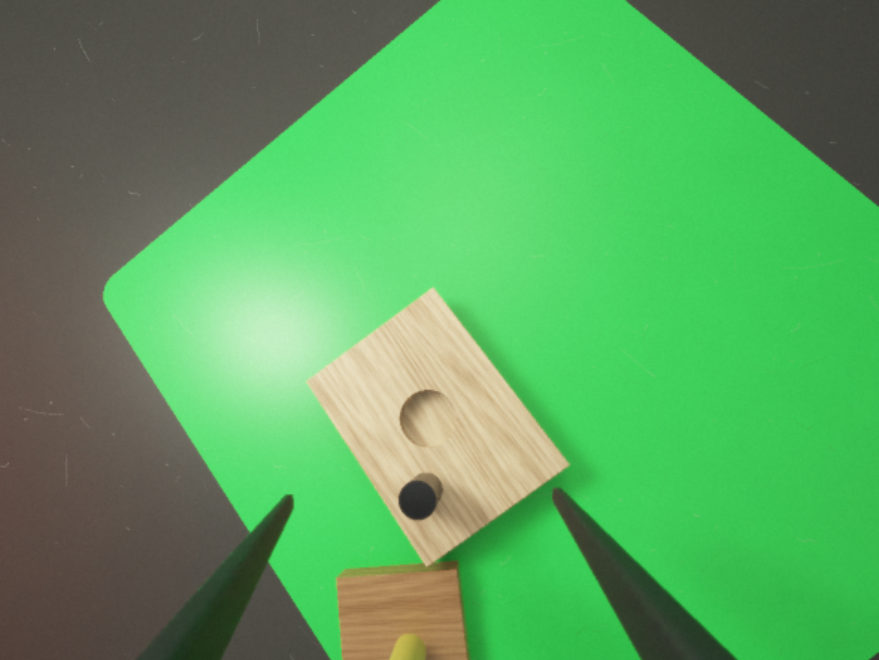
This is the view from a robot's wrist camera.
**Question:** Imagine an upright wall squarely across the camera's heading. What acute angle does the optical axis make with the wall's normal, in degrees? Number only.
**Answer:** 77

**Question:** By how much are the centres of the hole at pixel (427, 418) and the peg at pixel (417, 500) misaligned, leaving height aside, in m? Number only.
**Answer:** 0.035

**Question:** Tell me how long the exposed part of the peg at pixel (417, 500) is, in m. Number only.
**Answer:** 0.032

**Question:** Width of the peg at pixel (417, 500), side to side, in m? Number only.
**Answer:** 0.016

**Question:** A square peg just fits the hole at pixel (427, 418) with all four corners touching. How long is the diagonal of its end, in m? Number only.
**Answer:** 0.029

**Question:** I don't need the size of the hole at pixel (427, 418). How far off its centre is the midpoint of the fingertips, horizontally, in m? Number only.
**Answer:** 0.030

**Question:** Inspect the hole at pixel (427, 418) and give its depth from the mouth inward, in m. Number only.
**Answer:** 0.010

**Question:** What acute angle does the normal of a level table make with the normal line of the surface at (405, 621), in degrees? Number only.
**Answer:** 0

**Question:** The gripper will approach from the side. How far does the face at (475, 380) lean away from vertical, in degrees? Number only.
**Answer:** 90

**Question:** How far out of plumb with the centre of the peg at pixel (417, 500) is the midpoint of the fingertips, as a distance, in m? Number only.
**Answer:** 0.008

